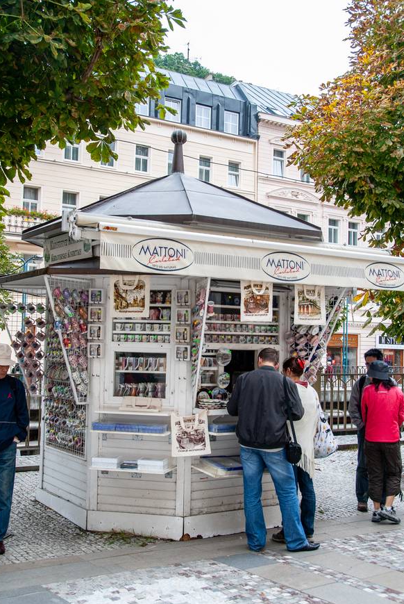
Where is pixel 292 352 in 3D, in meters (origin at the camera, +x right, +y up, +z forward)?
(1.06, -0.58, 7.34)

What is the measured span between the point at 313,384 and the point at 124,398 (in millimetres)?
2522

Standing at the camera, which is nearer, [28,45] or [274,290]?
[28,45]

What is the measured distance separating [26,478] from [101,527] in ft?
10.2

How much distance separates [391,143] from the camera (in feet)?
29.1

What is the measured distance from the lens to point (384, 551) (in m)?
6.12

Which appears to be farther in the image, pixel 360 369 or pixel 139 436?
pixel 360 369

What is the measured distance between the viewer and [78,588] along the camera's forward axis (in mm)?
4876

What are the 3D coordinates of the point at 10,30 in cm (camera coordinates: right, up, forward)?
(-158, 224, 517)

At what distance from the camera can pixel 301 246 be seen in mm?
6473

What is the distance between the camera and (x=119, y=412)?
249 inches

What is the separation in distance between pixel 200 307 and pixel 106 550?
8.16 feet

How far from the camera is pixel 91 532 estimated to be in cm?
650

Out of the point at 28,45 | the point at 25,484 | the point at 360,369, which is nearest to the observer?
the point at 28,45

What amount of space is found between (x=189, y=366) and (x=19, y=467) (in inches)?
183

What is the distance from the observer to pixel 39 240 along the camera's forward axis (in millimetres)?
8186

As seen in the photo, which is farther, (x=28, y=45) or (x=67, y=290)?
(x=67, y=290)

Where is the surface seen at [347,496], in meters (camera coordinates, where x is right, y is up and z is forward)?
(2.00, -2.67, 8.65)

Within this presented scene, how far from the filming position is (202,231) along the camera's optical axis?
661 centimetres

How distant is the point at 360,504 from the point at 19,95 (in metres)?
6.05

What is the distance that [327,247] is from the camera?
7.55 meters

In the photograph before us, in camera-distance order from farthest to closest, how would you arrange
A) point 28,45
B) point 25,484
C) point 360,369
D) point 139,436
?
point 360,369 → point 25,484 → point 139,436 → point 28,45

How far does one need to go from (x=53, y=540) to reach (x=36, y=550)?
32 cm
